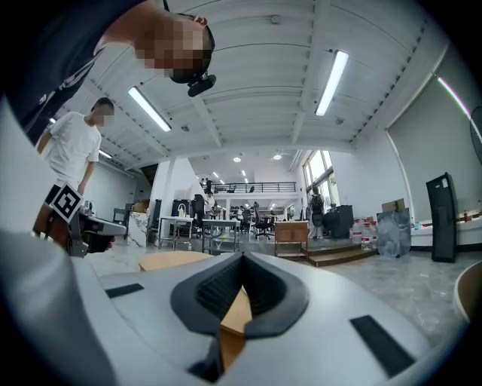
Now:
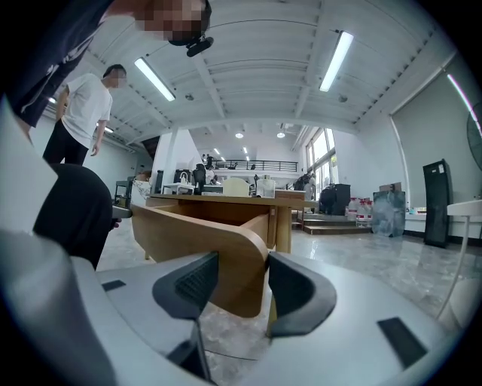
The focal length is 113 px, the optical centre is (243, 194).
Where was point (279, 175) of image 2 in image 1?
[279, 196]
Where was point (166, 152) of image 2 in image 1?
[164, 181]
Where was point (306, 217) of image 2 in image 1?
[311, 245]
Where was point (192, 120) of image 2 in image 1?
[189, 149]
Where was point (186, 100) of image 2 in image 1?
[182, 131]
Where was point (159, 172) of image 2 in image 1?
[157, 201]
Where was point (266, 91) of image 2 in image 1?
[262, 119]
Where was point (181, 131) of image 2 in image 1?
[179, 159]
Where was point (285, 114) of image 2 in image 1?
[281, 140]
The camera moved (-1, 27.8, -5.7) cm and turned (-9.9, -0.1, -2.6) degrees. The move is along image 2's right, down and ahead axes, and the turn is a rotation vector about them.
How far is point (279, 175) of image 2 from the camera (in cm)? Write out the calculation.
In image 1: (279, 196)
Lens distortion: small
Corrected for the turn = (279, 196) rotated by (9.9, 0.1, 2.6) degrees = (280, 178)
Disparity in y = 178 - 175 = 3 px, too small to triangulate
Depth by eye ≈ 664.3 cm
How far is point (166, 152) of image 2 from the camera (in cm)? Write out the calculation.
In image 1: (164, 181)
Lens distortion: too large to triangulate
Depth by eye ≈ 355.9 cm
